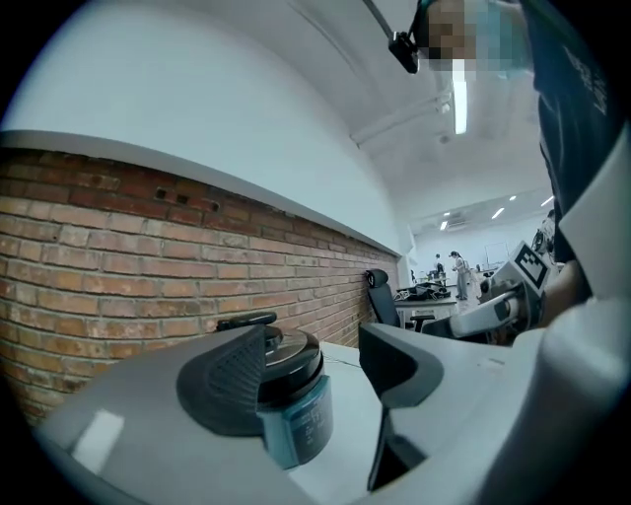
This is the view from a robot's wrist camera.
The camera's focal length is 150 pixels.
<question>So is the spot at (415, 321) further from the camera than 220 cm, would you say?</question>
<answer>no</answer>
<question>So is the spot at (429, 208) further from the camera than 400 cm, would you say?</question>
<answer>no</answer>
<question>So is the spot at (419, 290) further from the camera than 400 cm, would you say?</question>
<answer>no</answer>
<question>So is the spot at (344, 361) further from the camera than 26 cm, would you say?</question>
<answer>yes</answer>
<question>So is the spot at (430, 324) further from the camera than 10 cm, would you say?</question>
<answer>yes</answer>
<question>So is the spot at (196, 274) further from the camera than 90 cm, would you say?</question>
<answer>no</answer>
